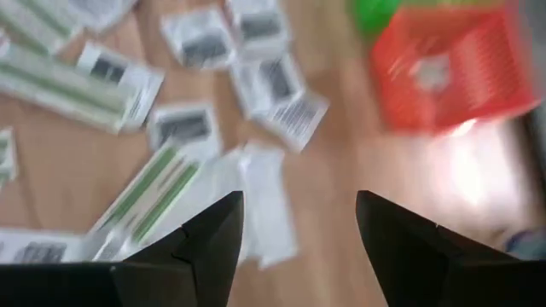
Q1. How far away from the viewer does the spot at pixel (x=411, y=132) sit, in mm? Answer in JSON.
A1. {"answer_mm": 250}

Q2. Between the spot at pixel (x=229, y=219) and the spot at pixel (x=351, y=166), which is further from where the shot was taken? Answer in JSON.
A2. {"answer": "spot at pixel (x=351, y=166)"}

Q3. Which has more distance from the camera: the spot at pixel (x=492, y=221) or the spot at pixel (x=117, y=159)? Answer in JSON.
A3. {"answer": "spot at pixel (x=492, y=221)"}

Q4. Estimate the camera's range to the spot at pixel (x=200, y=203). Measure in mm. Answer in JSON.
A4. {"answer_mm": 214}

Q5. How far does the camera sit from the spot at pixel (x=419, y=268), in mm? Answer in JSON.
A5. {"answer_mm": 68}

